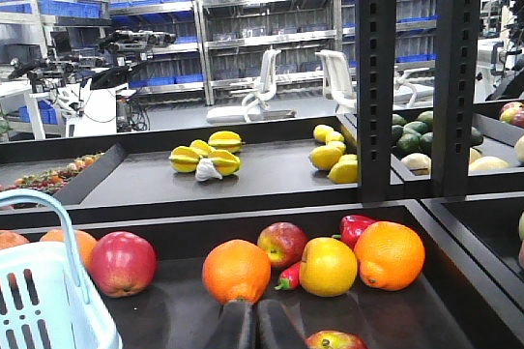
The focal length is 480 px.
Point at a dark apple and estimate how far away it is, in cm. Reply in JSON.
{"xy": [123, 263], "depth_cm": 67.2}
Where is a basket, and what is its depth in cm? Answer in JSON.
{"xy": [35, 343], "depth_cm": 53.9}
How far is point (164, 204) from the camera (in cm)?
88.1
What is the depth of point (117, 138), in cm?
153.9
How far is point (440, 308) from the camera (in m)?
0.608
